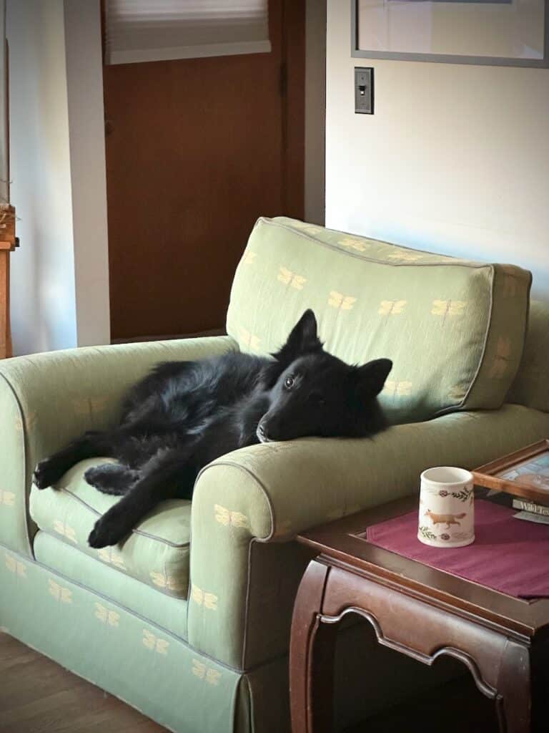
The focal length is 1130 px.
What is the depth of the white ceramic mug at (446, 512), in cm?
189.3
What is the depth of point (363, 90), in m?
3.143
